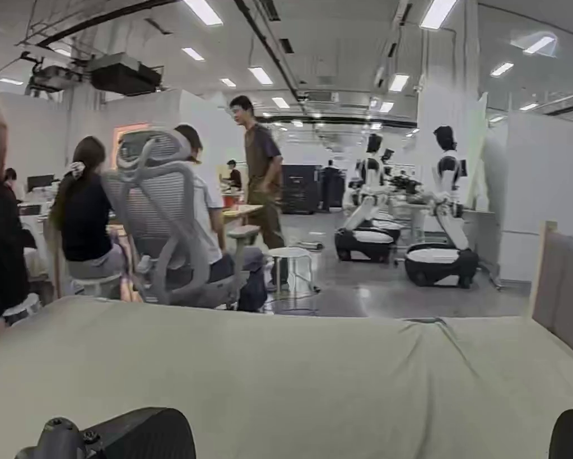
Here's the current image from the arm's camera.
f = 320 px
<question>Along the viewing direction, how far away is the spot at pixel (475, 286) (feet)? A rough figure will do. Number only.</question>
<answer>9</answer>
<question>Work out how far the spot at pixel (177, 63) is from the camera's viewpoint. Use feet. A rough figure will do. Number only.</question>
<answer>24</answer>
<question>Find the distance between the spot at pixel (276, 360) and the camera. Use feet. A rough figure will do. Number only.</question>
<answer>3</answer>
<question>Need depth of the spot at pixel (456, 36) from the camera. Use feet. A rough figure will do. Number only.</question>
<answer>16</answer>
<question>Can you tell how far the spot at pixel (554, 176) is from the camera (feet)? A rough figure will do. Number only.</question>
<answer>7</answer>
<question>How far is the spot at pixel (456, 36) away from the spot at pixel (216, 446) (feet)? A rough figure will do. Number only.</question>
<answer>22</answer>
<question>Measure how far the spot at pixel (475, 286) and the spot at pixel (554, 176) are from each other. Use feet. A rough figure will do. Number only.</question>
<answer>5</answer>
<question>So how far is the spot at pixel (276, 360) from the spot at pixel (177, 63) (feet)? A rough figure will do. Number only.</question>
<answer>28</answer>
